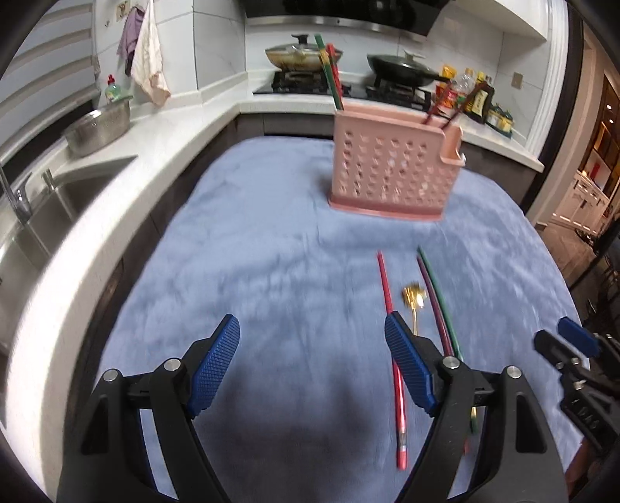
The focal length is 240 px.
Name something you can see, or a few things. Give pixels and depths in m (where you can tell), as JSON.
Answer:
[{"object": "maroon chopstick", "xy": [434, 298], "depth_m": 0.240}, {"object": "sink", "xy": [47, 217]}, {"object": "red chopstick", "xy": [387, 296], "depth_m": 0.240}, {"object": "metal bowl", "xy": [99, 128]}, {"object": "pink perforated utensil holder", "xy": [393, 166], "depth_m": 0.278}, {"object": "gold spoon", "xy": [414, 298], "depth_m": 0.230}]

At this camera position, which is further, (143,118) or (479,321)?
(143,118)

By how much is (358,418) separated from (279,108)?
0.772 meters

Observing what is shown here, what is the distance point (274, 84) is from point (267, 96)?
171 mm

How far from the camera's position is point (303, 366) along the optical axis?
19.1cm

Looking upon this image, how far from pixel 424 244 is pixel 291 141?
385 mm

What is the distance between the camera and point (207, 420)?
15.0 centimetres

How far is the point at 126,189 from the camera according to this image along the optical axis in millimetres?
289

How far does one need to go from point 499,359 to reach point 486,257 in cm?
15.4

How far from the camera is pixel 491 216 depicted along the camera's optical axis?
1.137 ft

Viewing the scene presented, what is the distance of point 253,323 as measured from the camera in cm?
21.6

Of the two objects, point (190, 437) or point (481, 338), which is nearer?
point (190, 437)

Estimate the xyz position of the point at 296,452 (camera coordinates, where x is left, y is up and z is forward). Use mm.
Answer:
(11, -162, 140)

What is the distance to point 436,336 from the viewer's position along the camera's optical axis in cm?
21.1

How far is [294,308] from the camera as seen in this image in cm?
23.0

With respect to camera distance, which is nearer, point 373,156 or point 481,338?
point 481,338

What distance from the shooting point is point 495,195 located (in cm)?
41.5

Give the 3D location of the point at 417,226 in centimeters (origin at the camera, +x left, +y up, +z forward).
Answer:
(-15.7, 3.7, 32.2)
